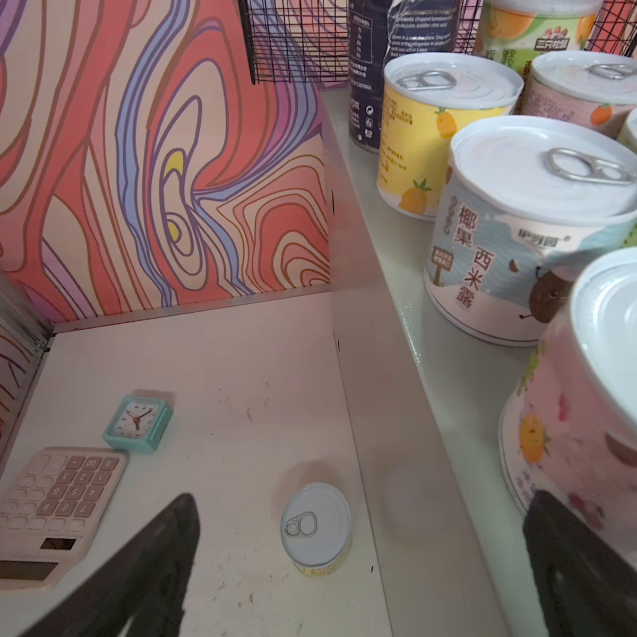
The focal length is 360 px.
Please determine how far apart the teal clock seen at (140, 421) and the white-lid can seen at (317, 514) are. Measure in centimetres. They're about 27.6 centimetres apart.
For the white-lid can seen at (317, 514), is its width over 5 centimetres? Yes
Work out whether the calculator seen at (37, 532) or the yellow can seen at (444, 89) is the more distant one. I think the calculator.
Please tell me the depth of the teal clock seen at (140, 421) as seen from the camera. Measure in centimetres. Close to 47.7 centimetres.
